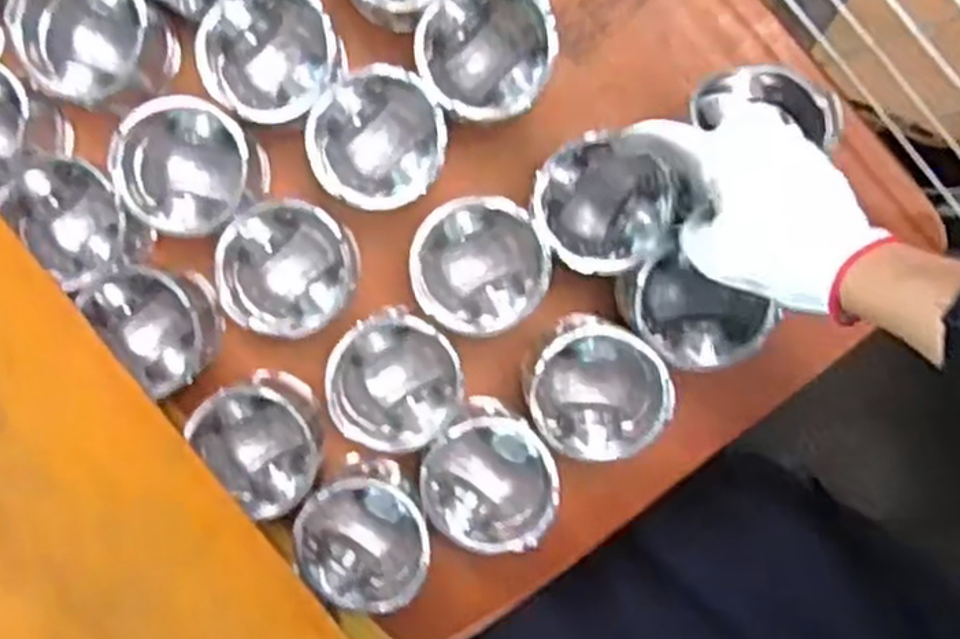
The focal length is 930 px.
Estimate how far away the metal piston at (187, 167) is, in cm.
64.9
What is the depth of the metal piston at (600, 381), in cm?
65.0
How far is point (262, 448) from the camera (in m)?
0.627
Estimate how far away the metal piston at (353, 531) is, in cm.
67.0
